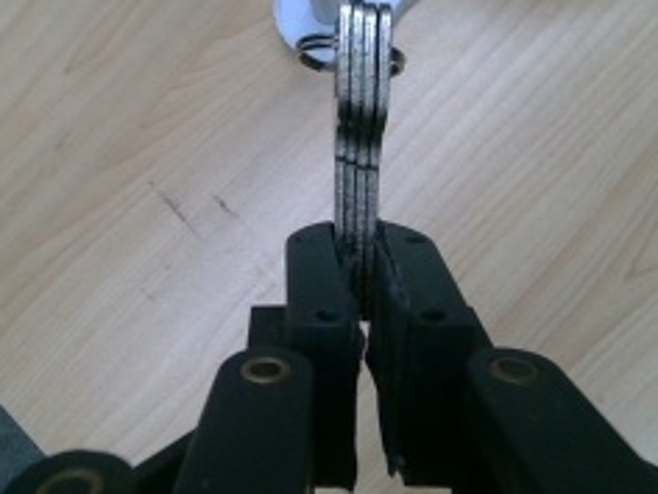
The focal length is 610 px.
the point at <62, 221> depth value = 12.8 inches
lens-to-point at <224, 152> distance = 12.4 inches
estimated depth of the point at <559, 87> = 11.8 inches
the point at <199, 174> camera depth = 12.5 inches
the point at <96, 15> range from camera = 12.8 inches
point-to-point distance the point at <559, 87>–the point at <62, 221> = 10.5 inches
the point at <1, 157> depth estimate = 13.0 inches
